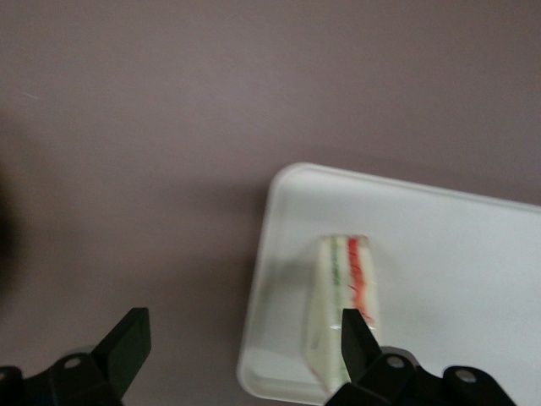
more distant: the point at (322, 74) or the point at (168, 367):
the point at (168, 367)
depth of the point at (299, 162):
0.326 metres
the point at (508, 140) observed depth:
0.328 metres
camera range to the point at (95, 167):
0.322 metres
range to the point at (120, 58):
0.304 metres
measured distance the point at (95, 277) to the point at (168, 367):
0.130 metres
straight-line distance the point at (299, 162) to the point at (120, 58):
0.194 metres
